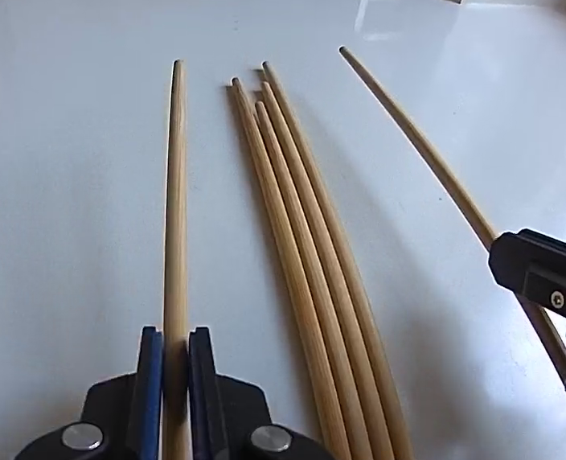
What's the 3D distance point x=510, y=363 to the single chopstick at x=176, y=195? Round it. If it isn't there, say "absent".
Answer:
Approximately 14 cm
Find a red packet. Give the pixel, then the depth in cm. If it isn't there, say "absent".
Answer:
absent
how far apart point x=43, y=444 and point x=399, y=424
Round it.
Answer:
Approximately 11 cm
